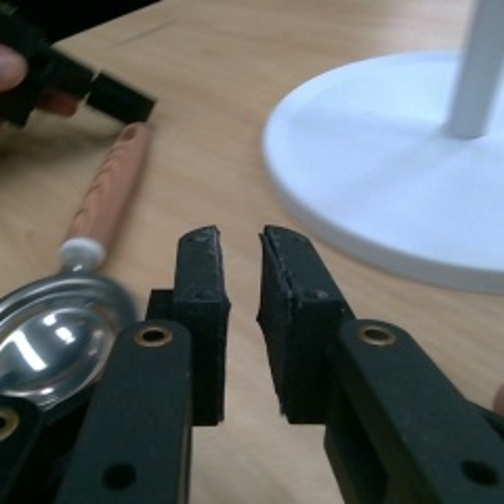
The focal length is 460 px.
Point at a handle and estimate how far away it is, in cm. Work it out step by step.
Position in the image: (95, 221)
Opposite edges: (88, 189), (124, 207)
Span in the image = √((124 - 88)² + (207 - 189)²) = 40 px
Real span ≈ 1.9 cm
Distance from the camera = focal length × real span / span in the image = 460 × 1.9 / 40 = 21.9 cm
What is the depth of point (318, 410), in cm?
8.2
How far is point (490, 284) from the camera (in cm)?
17.0
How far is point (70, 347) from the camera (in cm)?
16.7
